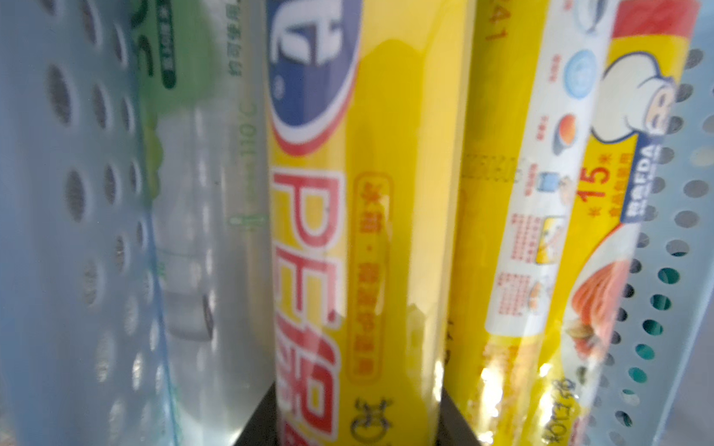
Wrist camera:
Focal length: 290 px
Pixel (504, 269) and pixel (520, 164): distance? In millimeters, please. No need to be exact. Answer in a sentence. That's roughly 26 millimeters.
Give me the range from the camera to pixel (520, 164). In millimeters, please. No need to be exact. Answer in a sentence. The camera is 75 millimeters from pixel (520, 164).
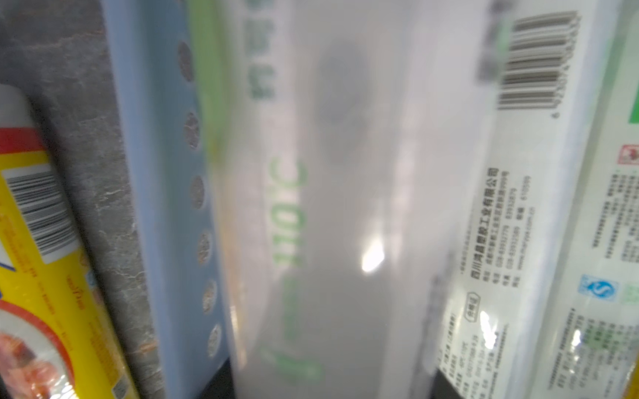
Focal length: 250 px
Pixel (548, 361) and pixel (535, 212): distance? In millimeters, please. No need to be exact. Answer in a sentence. That's roughly 74 millimeters.
Give me the range from the camera to pixel (608, 291). In millimeters, please. No need to be exact. Answer in a sentence. The camera is 101 millimeters from pixel (608, 291).
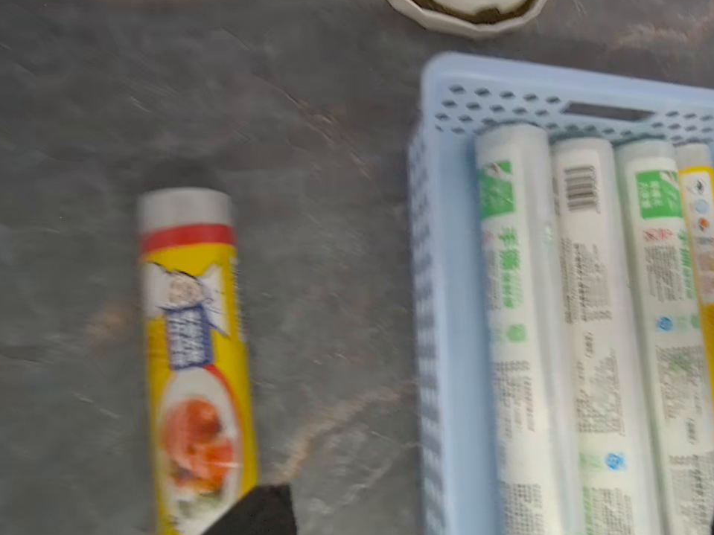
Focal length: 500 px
Pixel (272, 112) and pixel (26, 247): distance? In millimeters, please. No need to be exact. Answer in a sentence. That's roughly 134 millimeters.
Give me the range from the camera to pixel (485, 423). In millimeters, please. No need to be exact. Answer in a sentence. The camera is 304 millimeters from pixel (485, 423).
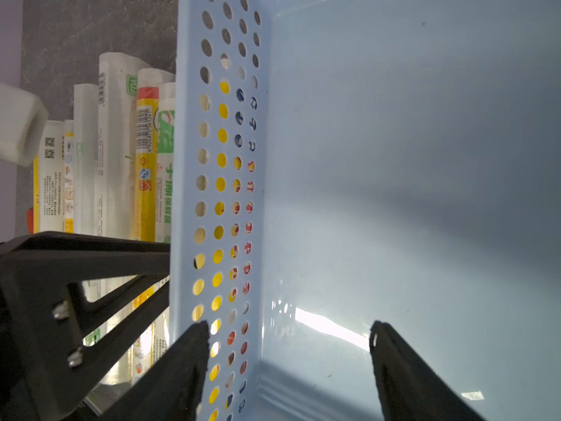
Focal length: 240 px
Pixel (330, 75) and the basket floor near (423, 182): distance? In millimeters, please. No need to be exact. Answer in a sentence. That's roughly 94 millimeters.
Give me the range from the camera to pixel (34, 239). In millimeters, please. No need to be exact. Answer in a sentence. The camera is 124 millimeters from pixel (34, 239).
